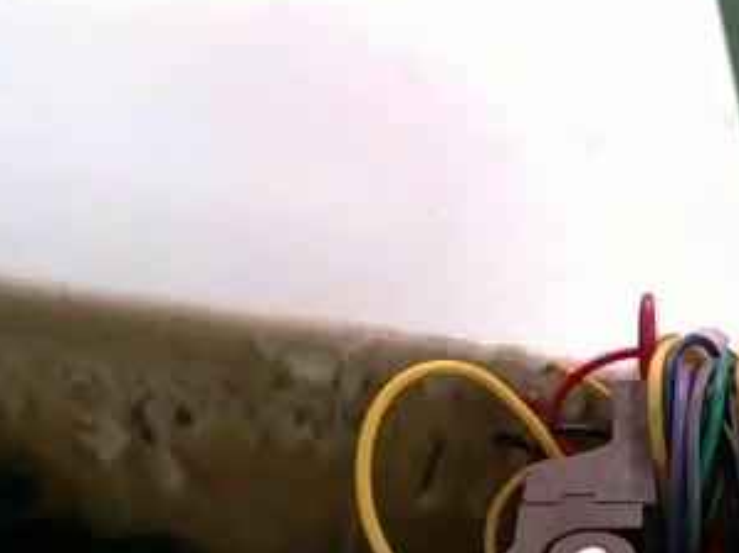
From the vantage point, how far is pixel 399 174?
58.4 cm

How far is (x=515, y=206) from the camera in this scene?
0.58 meters

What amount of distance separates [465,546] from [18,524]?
0.08m

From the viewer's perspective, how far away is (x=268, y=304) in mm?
525

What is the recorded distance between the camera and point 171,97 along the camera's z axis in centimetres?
59.8

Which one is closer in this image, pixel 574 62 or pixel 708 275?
pixel 708 275

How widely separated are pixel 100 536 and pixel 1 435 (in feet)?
0.10

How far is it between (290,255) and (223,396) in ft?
1.15

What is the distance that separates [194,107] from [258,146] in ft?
0.13

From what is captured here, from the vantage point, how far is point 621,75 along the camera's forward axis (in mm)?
655

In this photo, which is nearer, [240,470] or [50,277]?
[240,470]

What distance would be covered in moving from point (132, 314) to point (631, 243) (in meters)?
0.42

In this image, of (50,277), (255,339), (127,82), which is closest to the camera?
(255,339)

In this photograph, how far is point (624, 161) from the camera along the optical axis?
24.01 inches

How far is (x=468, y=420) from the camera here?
199 mm

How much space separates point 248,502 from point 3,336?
0.05 metres

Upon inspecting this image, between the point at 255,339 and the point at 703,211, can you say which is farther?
the point at 703,211

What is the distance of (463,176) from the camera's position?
58.9 cm

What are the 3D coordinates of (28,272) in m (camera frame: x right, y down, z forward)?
(-0.143, 0.001, 0.522)

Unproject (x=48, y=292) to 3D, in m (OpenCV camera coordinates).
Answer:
(-0.050, 0.004, 0.194)

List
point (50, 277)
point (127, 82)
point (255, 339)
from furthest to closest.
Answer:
point (127, 82), point (50, 277), point (255, 339)

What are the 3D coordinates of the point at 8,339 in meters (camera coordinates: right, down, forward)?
(-0.057, 0.011, 0.193)

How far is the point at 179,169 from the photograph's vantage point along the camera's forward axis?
57.0 centimetres
